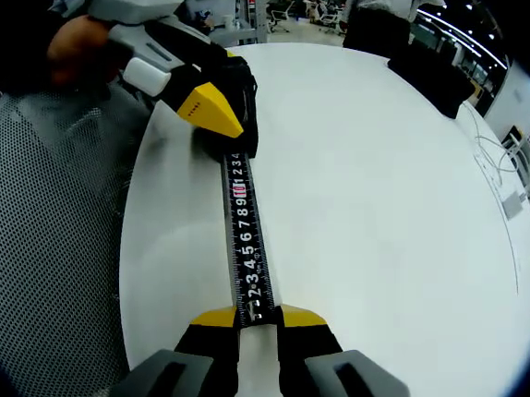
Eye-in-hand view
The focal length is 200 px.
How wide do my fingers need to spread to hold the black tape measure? 0.9 inches
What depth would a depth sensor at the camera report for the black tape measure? 4.9 inches
